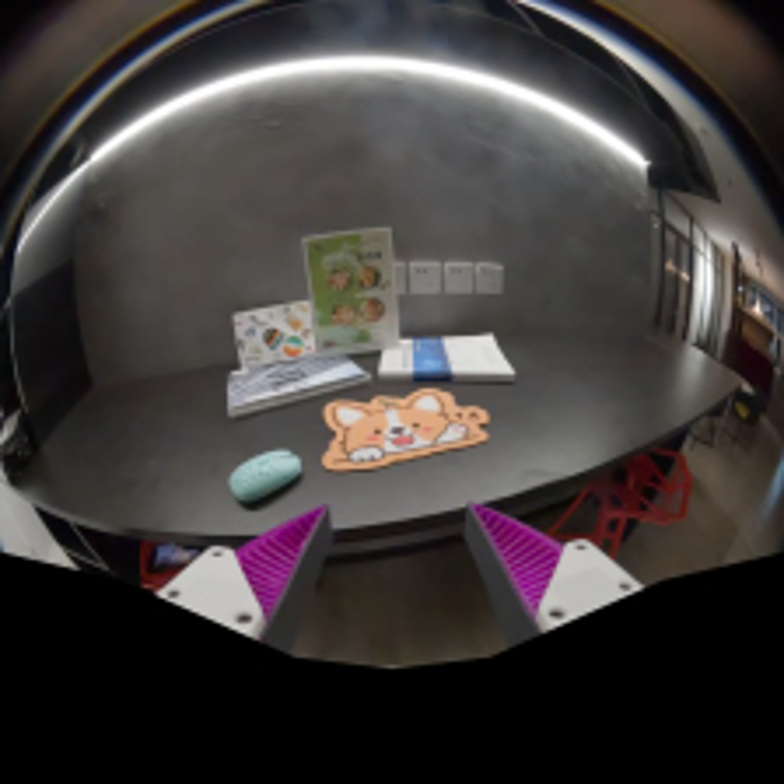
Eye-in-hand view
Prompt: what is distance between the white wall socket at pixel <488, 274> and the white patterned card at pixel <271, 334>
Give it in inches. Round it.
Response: 25 in.

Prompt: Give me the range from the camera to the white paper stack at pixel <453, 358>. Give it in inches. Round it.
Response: 28 in.

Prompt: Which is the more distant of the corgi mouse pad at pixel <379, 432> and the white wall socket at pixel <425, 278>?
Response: The white wall socket.

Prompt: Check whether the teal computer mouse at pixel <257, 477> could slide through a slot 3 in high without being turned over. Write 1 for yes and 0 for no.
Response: 1

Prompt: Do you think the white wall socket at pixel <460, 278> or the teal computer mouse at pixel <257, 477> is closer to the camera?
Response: The teal computer mouse.

